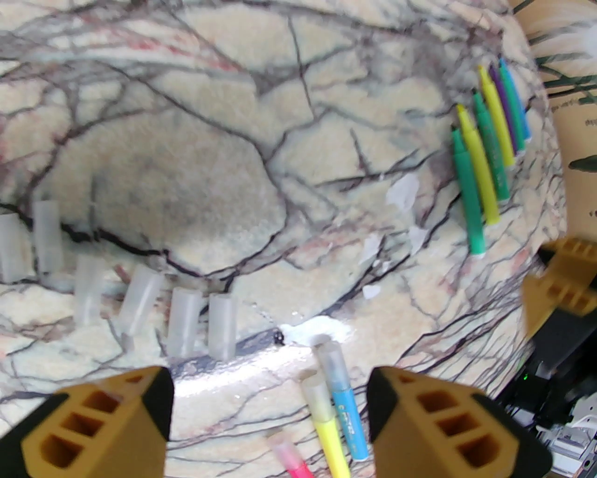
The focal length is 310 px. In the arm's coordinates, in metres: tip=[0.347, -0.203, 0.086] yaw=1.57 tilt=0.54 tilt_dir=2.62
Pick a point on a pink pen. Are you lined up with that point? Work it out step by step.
Pink pen: at (285, 450)
Spot straight below the gripper: (216, 314)
Error right in the picture ≈ 0.042 m
Error up in the picture ≈ -0.110 m
Picture right, in the arm's axes = (cos(yaw), sin(yaw)) = (cos(1.57), sin(1.57)) = (0.001, 1.000)
Picture up, in the arm's axes = (-sin(yaw), cos(yaw)) = (-1.000, 0.001)
Move = error right * picture right + error up * picture up = 0.042 * (0.001, 1.000) + (-0.110) * (-1.000, 0.001) = (0.110, 0.042) m
Target = tip + move = (0.347, -0.203) + (0.110, 0.042) = (0.457, -0.161) m
Distance to move = sqrt(0.110^2 + 0.042^2) = 0.118 m
Lined up (within 0.02 m)? 0.118 >= 0.02, so no
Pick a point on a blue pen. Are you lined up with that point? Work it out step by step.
Blue pen: at (330, 352)
Spot straight below the gripper: (216, 314)
Error right in the picture ≈ 0.072 m
Error up in the picture ≈ -0.033 m
Picture right, in the arm's axes = (cos(yaw), sin(yaw)) = (cos(1.57), sin(1.57)) = (0.001, 1.000)
Picture up, in the arm's axes = (-sin(yaw), cos(yaw)) = (-1.000, 0.001)
Move = error right * picture right + error up * picture up = 0.072 * (0.001, 1.000) + (-0.033) * (-1.000, 0.001) = (0.033, 0.072) m
Target = tip + move = (0.347, -0.203) + (0.033, 0.072) = (0.380, -0.131) m
Distance to move = sqrt(0.033^2 + 0.072^2) = 0.079 m
Lined up (within 0.02 m)? 0.079 >= 0.02, so no
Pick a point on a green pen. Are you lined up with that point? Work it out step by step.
Green pen: at (483, 120)
Spot straight below the gripper: (216, 314)
Error right in the picture ≈ 0.254 m
Error up in the picture ≈ 0.153 m
Picture right, in the arm's axes = (cos(yaw), sin(yaw)) = (cos(1.57), sin(1.57)) = (0.001, 1.000)
Picture up, in the arm's axes = (-sin(yaw), cos(yaw)) = (-1.000, 0.001)
Move = error right * picture right + error up * picture up = 0.254 * (0.001, 1.000) + 0.153 * (-1.000, 0.001) = (-0.153, 0.254) m
Target = tip + move = (0.347, -0.203) + (-0.153, 0.254) = (0.194, 0.051) m
Distance to move = sqrt((-0.153)^2 + 0.254^2) = 0.297 m
Lined up (within 0.02 m)? 0.297 >= 0.02, so no
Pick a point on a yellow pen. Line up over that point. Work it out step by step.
Yellow pen: at (471, 137)
Spot straight below the gripper: (216, 314)
Error right in the picture ≈ 0.221 m
Error up in the picture ≈ 0.128 m
Picture right, in the arm's axes = (cos(yaw), sin(yaw)) = (cos(1.57), sin(1.57)) = (0.001, 1.000)
Picture up, in the arm's axes = (-sin(yaw), cos(yaw)) = (-1.000, 0.001)
Move = error right * picture right + error up * picture up = 0.221 * (0.001, 1.000) + 0.128 * (-1.000, 0.001) = (-0.128, 0.221) m
Target = tip + move = (0.347, -0.203) + (-0.128, 0.221) = (0.219, 0.018) m
Distance to move = sqrt((-0.128)^2 + 0.221^2) = 0.255 m
Lined up already (within 0.02 m)? 0.255 >= 0.02, so no
